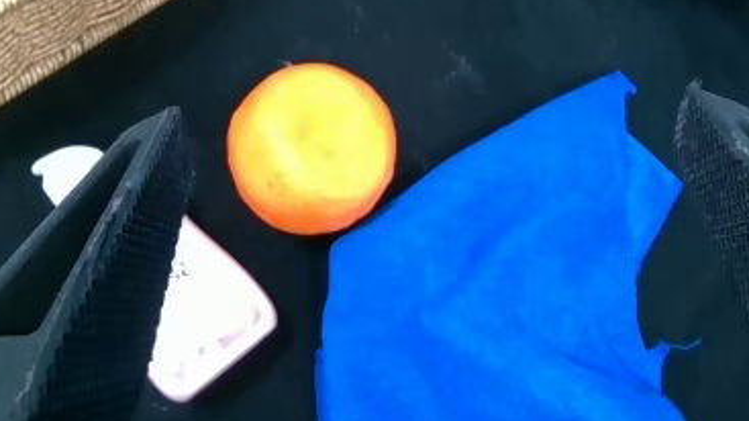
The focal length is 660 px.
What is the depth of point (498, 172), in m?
0.315
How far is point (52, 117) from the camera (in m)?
0.298
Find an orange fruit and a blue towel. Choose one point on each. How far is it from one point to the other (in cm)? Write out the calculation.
Orange fruit: pixel (313, 131), depth ≈ 27.2 cm
Blue towel: pixel (494, 401), depth ≈ 26.8 cm
Difference in the image plane ≈ 13.3 cm
Depth difference = 27.2 - 26.8 = 0.4 cm
Straight-line distance = sqrt(difference in the image plane^2 + depth difference^2) = sqrt(13.3^2 + 0.4^2) = 13.3 cm
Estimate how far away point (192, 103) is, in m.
0.317
